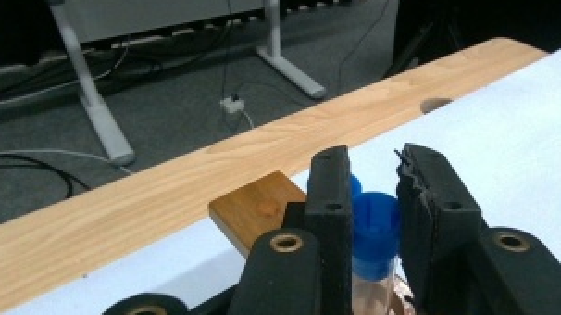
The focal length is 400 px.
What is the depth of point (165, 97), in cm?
155.6
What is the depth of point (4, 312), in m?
0.23
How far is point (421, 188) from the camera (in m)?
0.08
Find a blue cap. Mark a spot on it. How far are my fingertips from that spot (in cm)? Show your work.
Where the fingertips would meet: pixel (371, 194), depth ≈ 11.4 cm
Blue cap: pixel (376, 208), depth ≈ 9.4 cm
Ahead = object depth - fingertip depth = 9.4 - 11.4 = -2.0 cm
Right of the fingertips ≈ 0.0 cm
Down from the fingertips ≈ 0.2 cm
Straight-line distance = √(ahead² + right² + down²) = √((-2.0)² + 0.0² + 0.2²) = 2.0 cm
